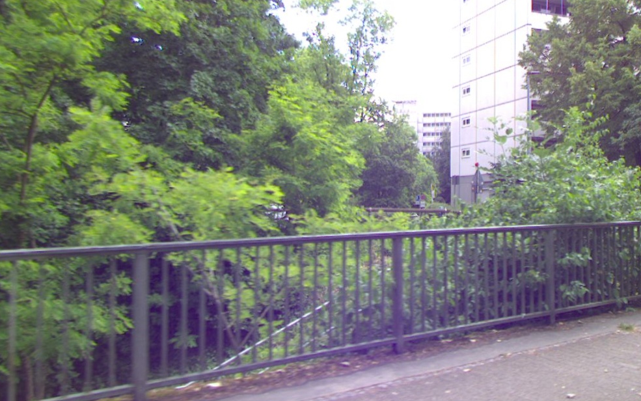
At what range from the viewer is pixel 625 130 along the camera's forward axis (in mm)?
29101

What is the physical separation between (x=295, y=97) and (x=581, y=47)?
2703cm

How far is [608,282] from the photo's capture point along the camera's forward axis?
7.03m

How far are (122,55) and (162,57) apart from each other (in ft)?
6.06

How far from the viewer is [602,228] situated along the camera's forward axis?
22.6ft

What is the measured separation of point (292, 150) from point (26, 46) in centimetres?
590

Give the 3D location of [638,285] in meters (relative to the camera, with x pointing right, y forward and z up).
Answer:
(3.70, 7.21, -0.95)

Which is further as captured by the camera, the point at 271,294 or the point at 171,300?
the point at 271,294

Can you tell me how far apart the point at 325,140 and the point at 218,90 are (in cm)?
266

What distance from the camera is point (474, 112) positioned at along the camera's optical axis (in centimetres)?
5356

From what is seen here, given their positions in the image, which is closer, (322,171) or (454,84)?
(322,171)

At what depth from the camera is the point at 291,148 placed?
13562 mm

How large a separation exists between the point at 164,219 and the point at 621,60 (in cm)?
3368

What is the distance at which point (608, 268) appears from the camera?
7023 mm

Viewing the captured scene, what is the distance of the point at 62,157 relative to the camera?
11.7 metres

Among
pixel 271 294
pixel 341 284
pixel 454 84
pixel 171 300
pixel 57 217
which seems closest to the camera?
pixel 57 217

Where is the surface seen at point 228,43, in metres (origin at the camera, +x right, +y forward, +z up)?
(-2.26, 16.28, 3.74)

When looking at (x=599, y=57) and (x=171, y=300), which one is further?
(x=599, y=57)

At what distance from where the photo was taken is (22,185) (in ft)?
34.9

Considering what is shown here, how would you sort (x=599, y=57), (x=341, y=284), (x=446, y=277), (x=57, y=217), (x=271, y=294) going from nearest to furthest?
(x=446, y=277), (x=57, y=217), (x=271, y=294), (x=341, y=284), (x=599, y=57)

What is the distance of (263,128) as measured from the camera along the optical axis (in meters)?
16.7

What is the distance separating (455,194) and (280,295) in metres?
6.19

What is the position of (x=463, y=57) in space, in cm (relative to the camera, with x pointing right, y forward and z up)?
(1262, 5563, 1211)
